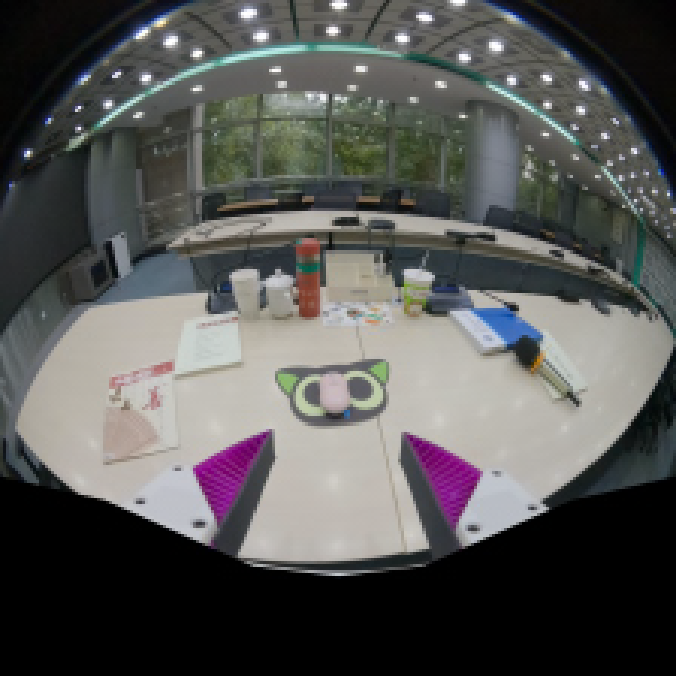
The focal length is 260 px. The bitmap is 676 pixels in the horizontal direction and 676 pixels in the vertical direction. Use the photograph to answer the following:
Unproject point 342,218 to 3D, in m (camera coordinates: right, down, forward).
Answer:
(0.030, -0.863, 1.792)

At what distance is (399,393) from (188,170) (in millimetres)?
5500

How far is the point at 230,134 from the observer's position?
358.4cm

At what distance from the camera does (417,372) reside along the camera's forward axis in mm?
585

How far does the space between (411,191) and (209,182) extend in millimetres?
4128

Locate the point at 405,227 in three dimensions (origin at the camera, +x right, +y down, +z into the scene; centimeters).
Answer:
(51.4, -83.4, 184.9)

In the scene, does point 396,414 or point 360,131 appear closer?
point 396,414

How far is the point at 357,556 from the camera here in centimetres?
26.6

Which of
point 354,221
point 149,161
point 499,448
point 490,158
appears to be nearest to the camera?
point 499,448

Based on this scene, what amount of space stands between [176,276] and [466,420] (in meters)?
3.59

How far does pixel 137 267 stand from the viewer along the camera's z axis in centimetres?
352.9

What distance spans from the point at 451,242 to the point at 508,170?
9.303 feet

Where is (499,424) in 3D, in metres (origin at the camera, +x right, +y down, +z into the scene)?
(0.335, 0.180, 0.452)

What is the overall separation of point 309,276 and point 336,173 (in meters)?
4.87

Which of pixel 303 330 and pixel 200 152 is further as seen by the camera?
pixel 200 152

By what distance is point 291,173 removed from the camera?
435.6 cm

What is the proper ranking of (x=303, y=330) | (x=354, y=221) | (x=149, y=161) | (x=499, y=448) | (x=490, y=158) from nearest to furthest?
(x=499, y=448)
(x=303, y=330)
(x=354, y=221)
(x=490, y=158)
(x=149, y=161)

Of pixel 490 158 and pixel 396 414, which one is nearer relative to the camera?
pixel 396 414

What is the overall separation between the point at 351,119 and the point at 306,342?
5.27 m

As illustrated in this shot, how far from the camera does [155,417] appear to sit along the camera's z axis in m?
0.43

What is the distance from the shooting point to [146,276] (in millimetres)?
3059

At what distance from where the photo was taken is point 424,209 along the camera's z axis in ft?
9.86

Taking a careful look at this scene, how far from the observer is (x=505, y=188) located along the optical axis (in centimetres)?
303.4
